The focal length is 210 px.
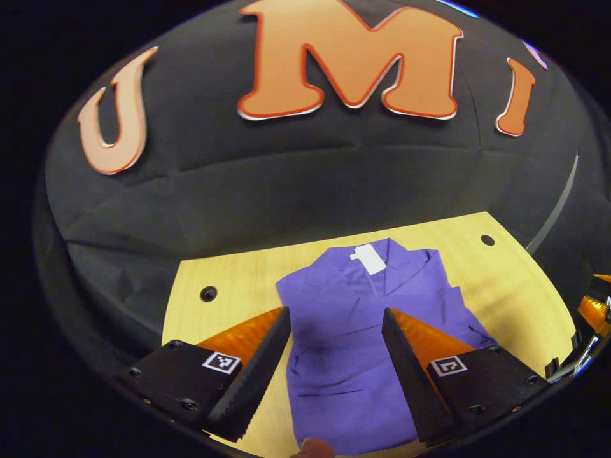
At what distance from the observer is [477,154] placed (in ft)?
1.035

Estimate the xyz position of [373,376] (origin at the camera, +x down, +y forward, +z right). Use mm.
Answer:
(308, 262, 110)

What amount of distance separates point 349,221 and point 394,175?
7.26 inches

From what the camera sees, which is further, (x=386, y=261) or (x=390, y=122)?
(x=386, y=261)

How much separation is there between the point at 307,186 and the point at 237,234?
24.0cm

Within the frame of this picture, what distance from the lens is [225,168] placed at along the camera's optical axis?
358 mm

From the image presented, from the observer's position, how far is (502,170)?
346 mm

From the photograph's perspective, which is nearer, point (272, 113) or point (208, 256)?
point (272, 113)

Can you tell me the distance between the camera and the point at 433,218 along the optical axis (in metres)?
0.563

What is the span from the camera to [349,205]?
1.586 feet

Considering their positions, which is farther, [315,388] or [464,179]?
[464,179]

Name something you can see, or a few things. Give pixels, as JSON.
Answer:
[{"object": "bench", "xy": [515, 280]}]

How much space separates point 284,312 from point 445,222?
2.199 ft

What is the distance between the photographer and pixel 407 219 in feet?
1.819

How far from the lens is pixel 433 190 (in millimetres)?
455

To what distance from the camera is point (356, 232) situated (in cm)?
58.3

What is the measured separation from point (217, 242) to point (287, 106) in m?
0.434

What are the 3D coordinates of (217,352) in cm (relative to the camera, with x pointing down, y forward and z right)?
(6.5, 7.3, -4.5)
